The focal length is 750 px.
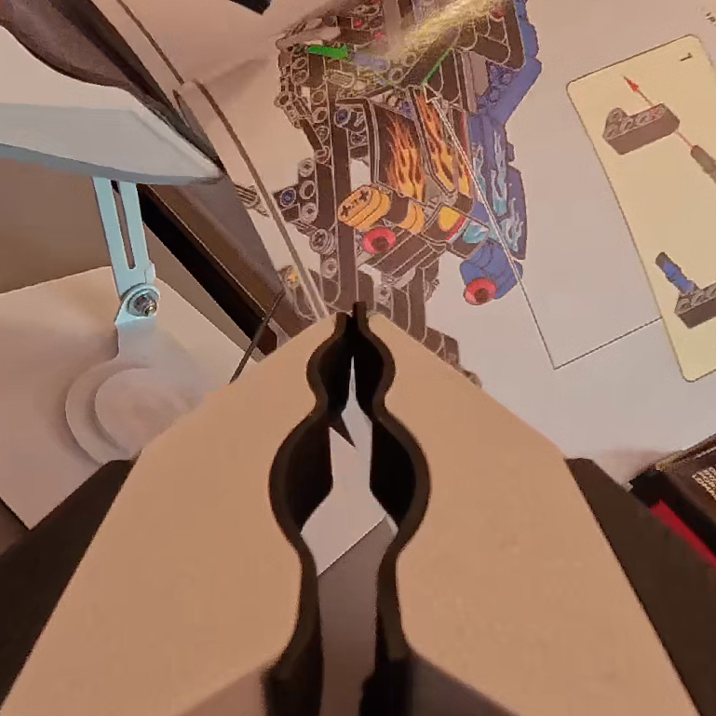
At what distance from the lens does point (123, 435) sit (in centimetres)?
35.4

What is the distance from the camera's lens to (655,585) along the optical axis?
0.077m

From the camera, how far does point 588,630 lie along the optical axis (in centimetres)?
7.2

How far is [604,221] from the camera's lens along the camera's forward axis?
18.5cm
